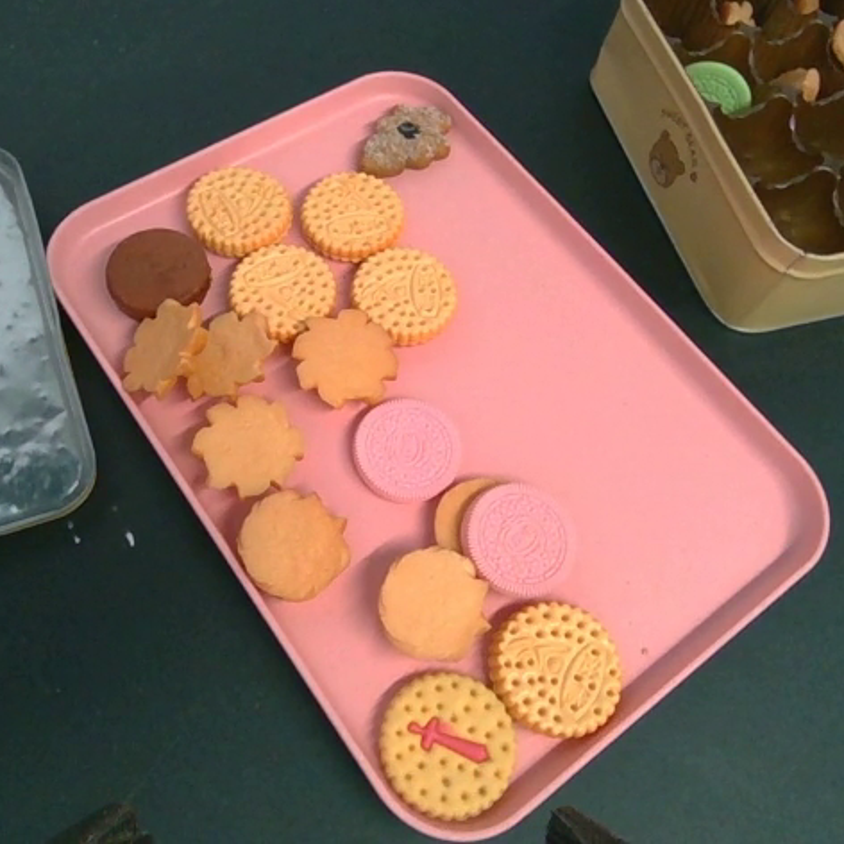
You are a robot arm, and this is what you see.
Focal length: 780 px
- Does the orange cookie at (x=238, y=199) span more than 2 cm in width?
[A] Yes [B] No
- A
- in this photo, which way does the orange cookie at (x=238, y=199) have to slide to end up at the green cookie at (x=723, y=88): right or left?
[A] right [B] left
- A
